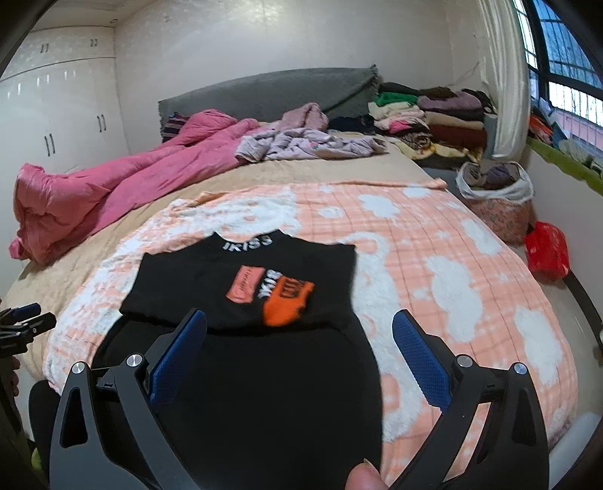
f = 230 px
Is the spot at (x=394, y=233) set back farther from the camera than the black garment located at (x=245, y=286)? yes
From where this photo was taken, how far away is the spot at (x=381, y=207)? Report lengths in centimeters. 55.0cm
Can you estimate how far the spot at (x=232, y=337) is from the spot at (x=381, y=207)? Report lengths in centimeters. 45.7cm
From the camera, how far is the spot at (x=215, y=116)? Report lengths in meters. 1.580m
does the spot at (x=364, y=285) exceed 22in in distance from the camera no
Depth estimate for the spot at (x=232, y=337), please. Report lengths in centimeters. 27.3cm
